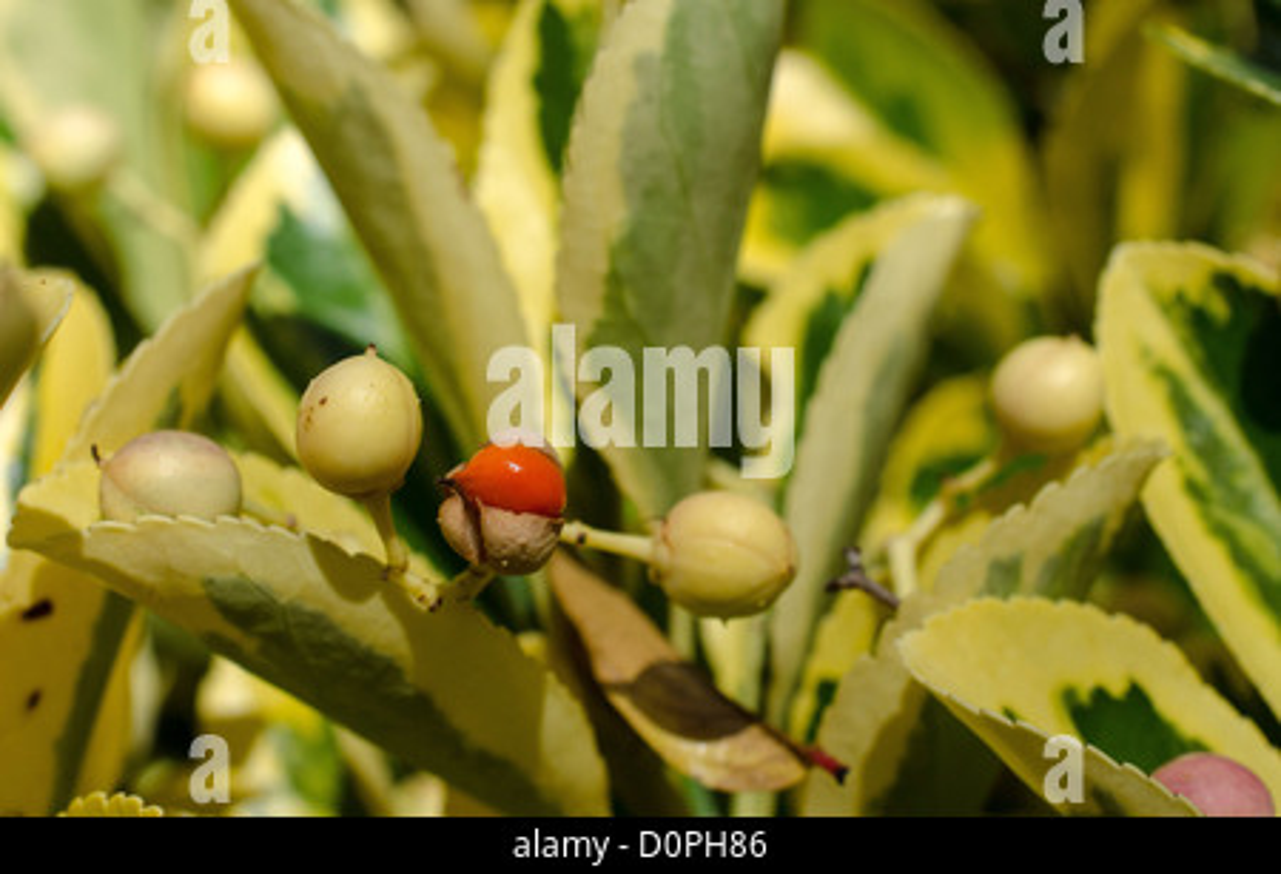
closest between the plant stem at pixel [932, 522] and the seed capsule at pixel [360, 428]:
The seed capsule
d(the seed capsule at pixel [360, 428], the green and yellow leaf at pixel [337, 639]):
15mm
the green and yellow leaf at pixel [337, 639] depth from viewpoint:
132mm
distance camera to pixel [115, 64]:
204mm
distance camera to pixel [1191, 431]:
156mm
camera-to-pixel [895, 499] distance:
196mm
